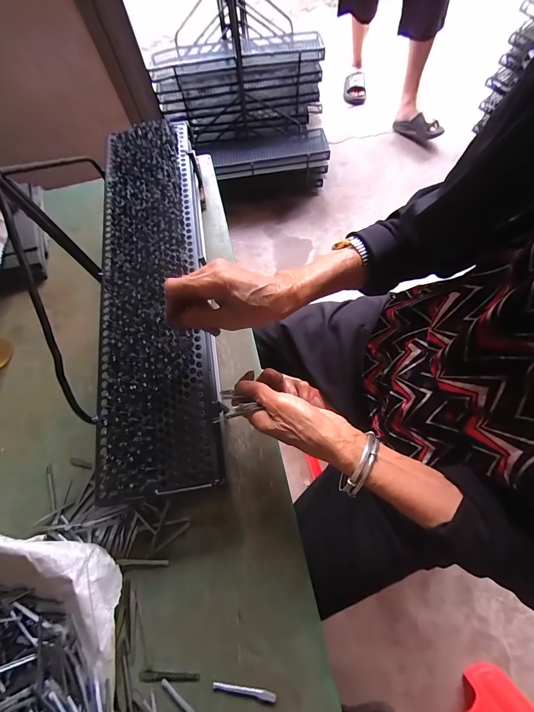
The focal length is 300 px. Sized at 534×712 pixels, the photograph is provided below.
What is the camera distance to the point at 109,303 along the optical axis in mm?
409

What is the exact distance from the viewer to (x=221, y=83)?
1.122 meters

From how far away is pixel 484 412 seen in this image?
25.8cm

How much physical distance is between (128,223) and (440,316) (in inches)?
17.26

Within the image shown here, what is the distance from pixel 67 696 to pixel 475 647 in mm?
1004

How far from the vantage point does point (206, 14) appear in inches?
41.81

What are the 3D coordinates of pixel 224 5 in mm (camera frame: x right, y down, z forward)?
(-159, -1316, 1123)

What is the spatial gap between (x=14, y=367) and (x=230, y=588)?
454mm

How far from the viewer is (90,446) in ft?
1.383

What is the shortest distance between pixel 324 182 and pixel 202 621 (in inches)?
58.55

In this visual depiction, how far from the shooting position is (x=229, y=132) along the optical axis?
49.79 inches

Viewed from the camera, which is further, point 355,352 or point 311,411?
point 355,352

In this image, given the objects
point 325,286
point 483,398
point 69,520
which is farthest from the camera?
point 69,520

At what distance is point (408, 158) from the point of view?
136.8cm

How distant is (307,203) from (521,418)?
4.442 ft

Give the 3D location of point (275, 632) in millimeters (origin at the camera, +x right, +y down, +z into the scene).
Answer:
(10, 314, 339)

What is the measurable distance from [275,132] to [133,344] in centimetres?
129.1

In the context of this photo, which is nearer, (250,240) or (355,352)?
(355,352)

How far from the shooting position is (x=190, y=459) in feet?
1.132

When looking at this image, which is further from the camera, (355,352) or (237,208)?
(237,208)

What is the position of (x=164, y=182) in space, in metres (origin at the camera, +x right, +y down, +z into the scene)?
(-0.159, -0.269, 0.465)

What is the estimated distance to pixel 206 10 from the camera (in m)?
1.052

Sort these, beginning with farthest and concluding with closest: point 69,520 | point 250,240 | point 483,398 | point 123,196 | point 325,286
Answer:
point 250,240 → point 123,196 → point 69,520 → point 325,286 → point 483,398
